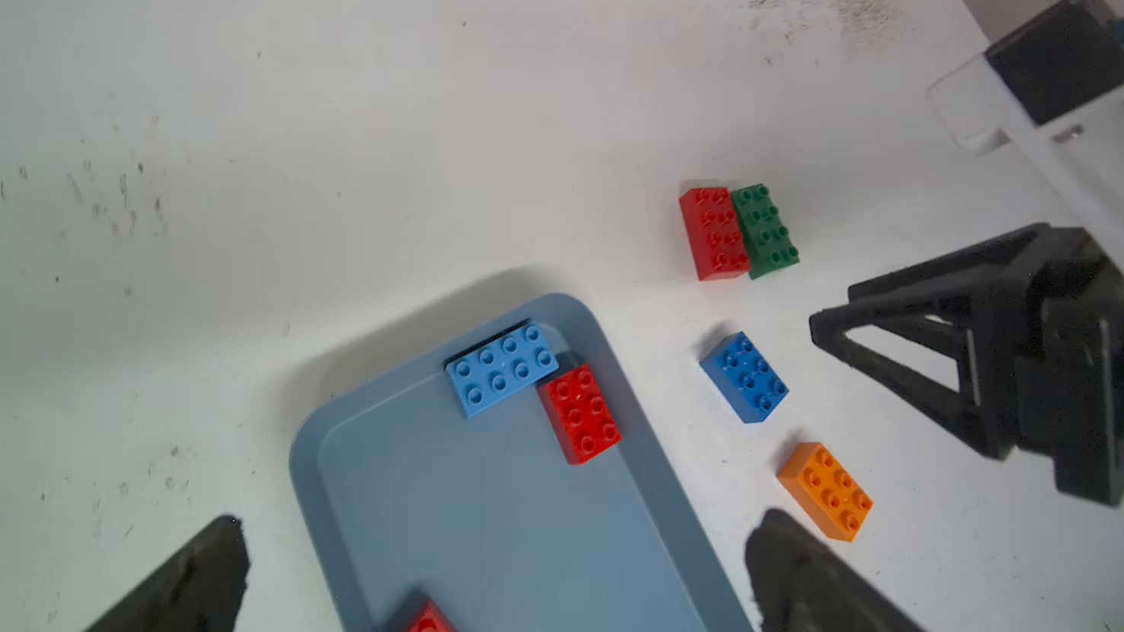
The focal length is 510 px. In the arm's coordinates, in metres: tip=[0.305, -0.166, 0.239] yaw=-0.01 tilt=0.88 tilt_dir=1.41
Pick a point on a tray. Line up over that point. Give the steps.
Tray: at (453, 510)
Going straight down, the gripper lands at: (432, 499)
Offset right in the picture: about 0.012 m
Offset up in the picture: about -0.006 m
Picture right, in the arm's axes = (cos(yaw), sin(yaw)) = (cos(-0.01), sin(-0.01)) = (1.000, -0.010)
Picture up, in the arm's axes = (-sin(yaw), cos(yaw)) = (0.010, 1.000)
Move = offset right * picture right + offset up * picture up = 0.012 * (1.000, -0.010) + (-0.006) * (0.010, 1.000) = (0.012, -0.006) m
Target = tip + move = (0.305, -0.166) + (0.012, -0.006) = (0.317, -0.172) m
Length of the move = sqrt(0.012^2 + (-0.006)^2) = 0.013 m
Lined up to begin with (within 0.02 m)? 0.013 < 0.02, so yes
